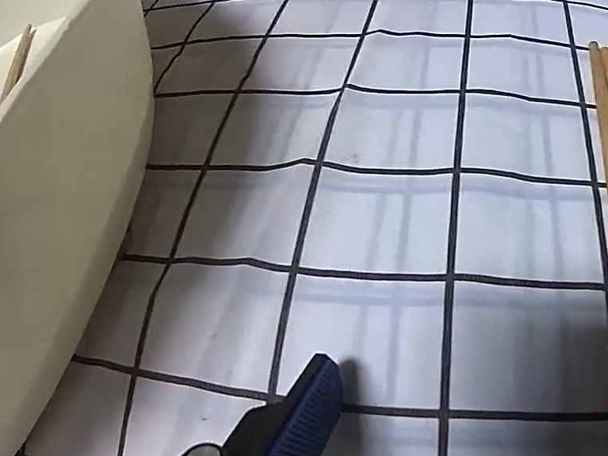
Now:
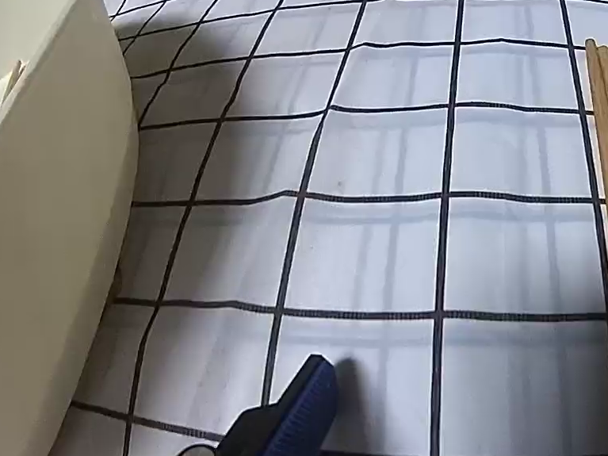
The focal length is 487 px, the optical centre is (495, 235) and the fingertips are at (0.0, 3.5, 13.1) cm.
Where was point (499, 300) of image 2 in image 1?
[506, 267]
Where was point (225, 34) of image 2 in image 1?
[241, 13]
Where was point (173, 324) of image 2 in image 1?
[185, 280]
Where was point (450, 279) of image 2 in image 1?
[461, 246]
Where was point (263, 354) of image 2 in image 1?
[277, 310]
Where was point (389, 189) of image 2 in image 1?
[403, 162]
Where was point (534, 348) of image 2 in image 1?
[537, 310]
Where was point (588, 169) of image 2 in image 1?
[588, 156]
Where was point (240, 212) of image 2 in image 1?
[256, 178]
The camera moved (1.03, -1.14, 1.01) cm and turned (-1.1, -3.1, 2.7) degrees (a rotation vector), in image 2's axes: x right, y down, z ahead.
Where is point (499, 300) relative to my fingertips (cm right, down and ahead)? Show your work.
In image 1: (506, 267)
Lens distortion: small
With the camera's turn undone = (506, 267) rotated by (1.1, 3.1, -2.7) degrees = (534, 257)
Disparity in y = 257 - 300 = -43 px
Pixels from centre = 257 - 235 = 22 px
Depth = (focal length * move down - pixels from centre * move ahead) / disparity = (487 * (-1.14) - 22 * 1.01) / (-43) = (-555.18 - 22.22) / (-43) = -577.4 / (-43) = 13.4 cm
Right of the camera = (x - centre x) * depth / focal length = (499 - 495) * 13.4 / 487 = 0.1 cm
Down from the camera = (y - centre y) * depth / focal length = (300 - 235) * 13.4 / 487 = 1.8 cm
Offset = (right, down, depth) - fingertips = (0.1, 1.8, 13.4) - (0.0, 3.5, 13.1) = (0.1, -1.7, 0.3) cm
Would closing now pinch that exact spot? maybe
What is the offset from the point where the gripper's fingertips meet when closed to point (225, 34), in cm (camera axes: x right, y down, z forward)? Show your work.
In image 1: (241, 13)
Lens distortion: significant, but it mostly cancels in the depth
With the camera's turn undone = (241, 13) rotated by (1.1, 3.1, -2.7) degrees = (262, 19)
Disparity in x = 262 - 225 = 37 px
Pixels from centre = 262 - 495 = -233 px
Depth = (focal length * move right - pixels from centre * move ahead) / disparity = (487 * 1.03 - (-233) * 1.01) / 37 = (501.61 - (-235.33)) / 37 = 736.94 / 37 = 19.9 cm
Right of the camera: about -13.3 cm
Down from the camera: about -9.9 cm
Offset = (right, down, depth) - fingertips = (-13.3, -9.9, 19.9) - (0.0, 3.5, 13.1) = (-13.3, -13.4, 6.8) cm
Would closing now pinch that exact spot? no
